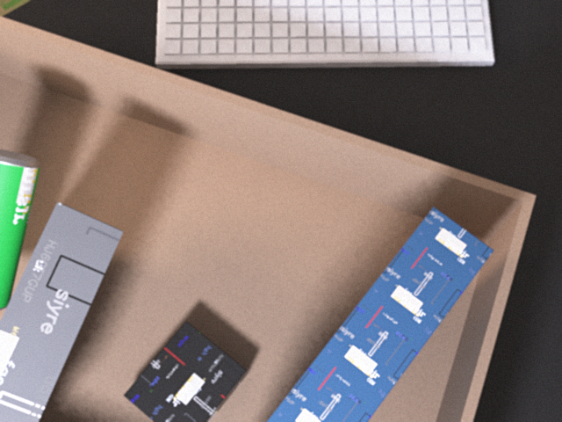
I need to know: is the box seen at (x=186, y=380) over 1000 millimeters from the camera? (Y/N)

N

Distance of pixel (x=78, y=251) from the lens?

641 millimeters

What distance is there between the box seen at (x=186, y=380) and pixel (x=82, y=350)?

111 millimeters

